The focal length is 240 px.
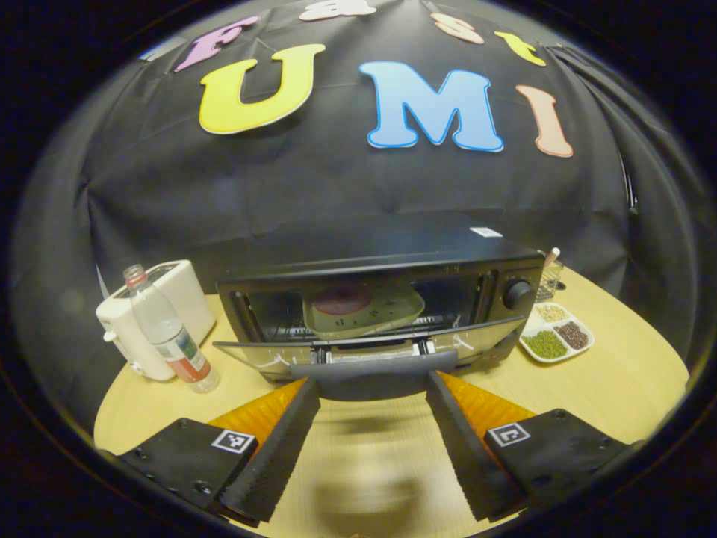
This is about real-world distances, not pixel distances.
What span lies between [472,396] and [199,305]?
1.667ft

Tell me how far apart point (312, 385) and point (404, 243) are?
0.678 feet

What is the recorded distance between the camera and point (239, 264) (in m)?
0.272

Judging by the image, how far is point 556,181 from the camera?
52.3 centimetres

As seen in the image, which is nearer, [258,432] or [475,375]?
[258,432]

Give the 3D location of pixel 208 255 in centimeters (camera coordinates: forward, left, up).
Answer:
(62.8, 46.0, 5.0)

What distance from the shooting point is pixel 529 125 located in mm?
454

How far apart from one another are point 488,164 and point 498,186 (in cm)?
7.5

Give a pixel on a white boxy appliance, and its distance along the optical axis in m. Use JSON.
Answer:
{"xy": [193, 304], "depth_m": 0.399}

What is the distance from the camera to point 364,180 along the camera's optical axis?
0.547 meters

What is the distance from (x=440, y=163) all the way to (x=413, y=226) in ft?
1.006

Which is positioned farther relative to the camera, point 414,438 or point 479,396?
point 414,438

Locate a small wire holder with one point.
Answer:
[547,275]

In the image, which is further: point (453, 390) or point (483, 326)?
point (483, 326)

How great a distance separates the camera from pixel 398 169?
53.5 centimetres

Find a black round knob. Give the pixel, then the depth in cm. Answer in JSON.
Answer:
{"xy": [518, 294], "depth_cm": 22.3}

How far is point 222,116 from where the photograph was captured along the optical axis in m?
0.439

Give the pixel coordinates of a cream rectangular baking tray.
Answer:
(367, 312)

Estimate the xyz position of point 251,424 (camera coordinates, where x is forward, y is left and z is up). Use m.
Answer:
(0.079, 0.049, -0.080)

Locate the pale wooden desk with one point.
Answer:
(625, 381)

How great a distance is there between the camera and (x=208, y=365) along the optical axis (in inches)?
11.77

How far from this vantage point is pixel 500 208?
1.873 ft
